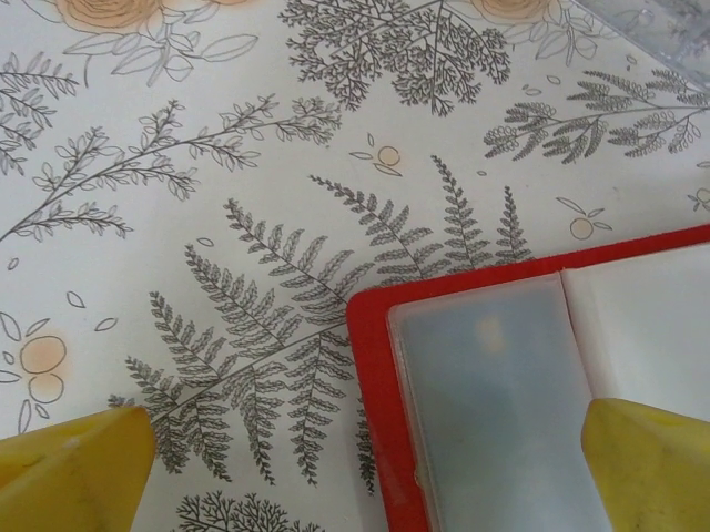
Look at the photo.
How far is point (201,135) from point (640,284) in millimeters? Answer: 157
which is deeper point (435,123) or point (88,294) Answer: point (435,123)
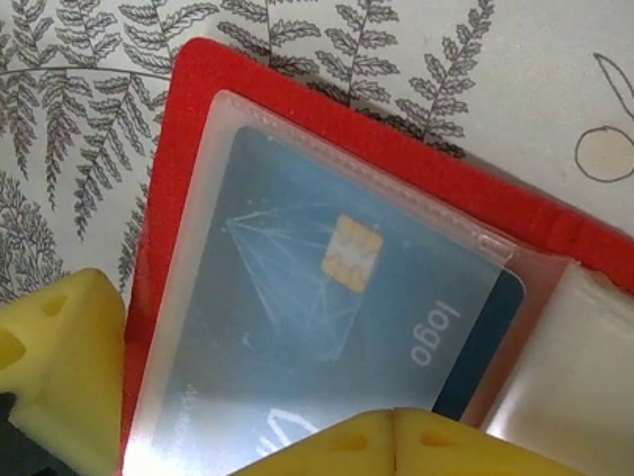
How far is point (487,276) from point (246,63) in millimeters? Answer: 56
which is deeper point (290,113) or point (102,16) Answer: point (102,16)
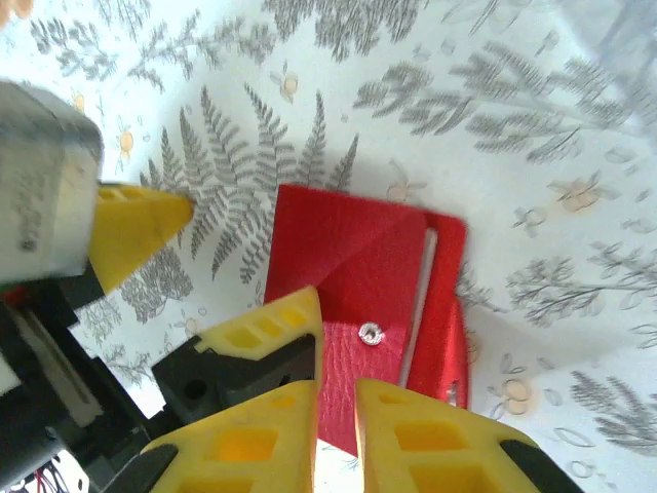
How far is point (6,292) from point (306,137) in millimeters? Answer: 127
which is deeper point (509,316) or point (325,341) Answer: point (325,341)
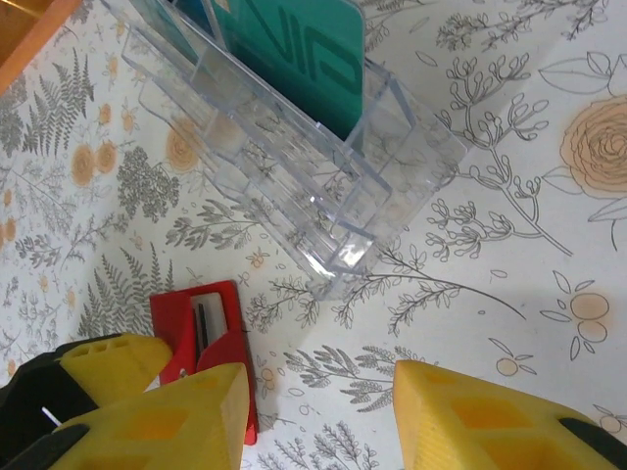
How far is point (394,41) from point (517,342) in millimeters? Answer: 159
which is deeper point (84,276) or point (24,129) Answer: point (24,129)
